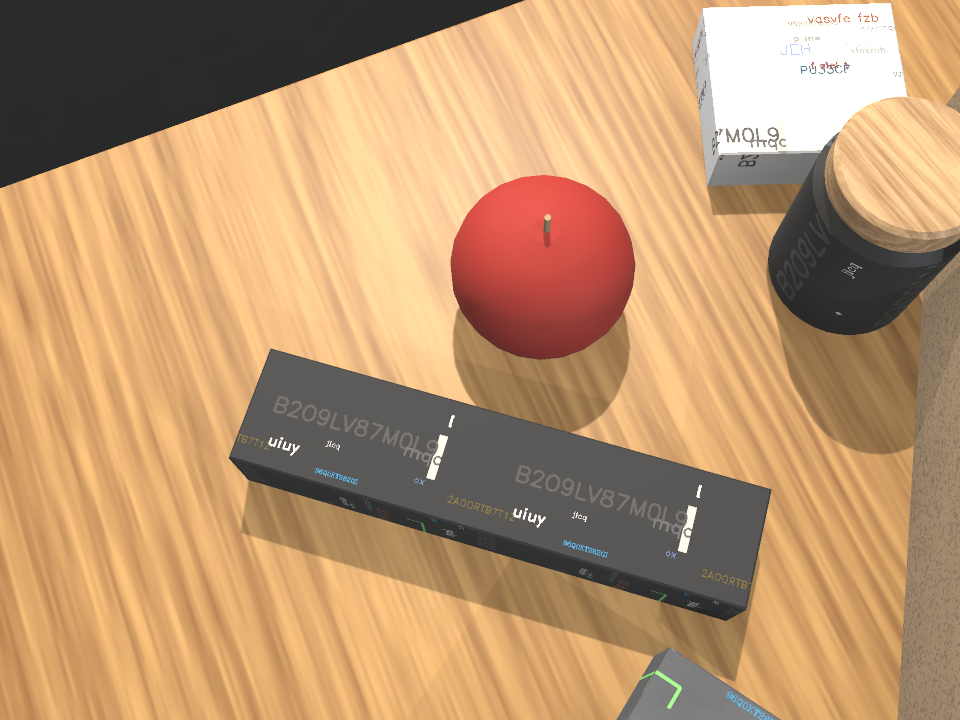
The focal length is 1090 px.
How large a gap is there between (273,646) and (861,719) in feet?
0.75

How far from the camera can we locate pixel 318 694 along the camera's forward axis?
42.3 cm

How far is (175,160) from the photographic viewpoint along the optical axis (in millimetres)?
502

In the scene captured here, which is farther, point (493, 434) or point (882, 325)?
point (882, 325)

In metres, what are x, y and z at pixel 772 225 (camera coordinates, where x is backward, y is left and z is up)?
(-0.488, -0.131, 0.060)

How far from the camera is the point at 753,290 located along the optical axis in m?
0.48

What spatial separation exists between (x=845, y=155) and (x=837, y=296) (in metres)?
0.07

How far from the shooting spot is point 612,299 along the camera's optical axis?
42.2 centimetres

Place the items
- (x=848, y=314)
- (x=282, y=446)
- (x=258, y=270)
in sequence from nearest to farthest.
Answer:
(x=282, y=446) → (x=848, y=314) → (x=258, y=270)

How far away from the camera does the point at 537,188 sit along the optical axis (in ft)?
1.39

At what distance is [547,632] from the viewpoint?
43.0 cm

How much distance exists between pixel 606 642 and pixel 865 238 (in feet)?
0.60

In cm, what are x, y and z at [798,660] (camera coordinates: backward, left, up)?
(-42.5, -12.4, -11.7)

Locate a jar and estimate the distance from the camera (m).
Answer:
(872, 218), 0.384 m

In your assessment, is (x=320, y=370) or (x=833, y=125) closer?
(x=320, y=370)

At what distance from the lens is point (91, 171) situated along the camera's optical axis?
50.0 cm

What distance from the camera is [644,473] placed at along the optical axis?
412mm

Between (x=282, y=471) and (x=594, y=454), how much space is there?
0.12 meters
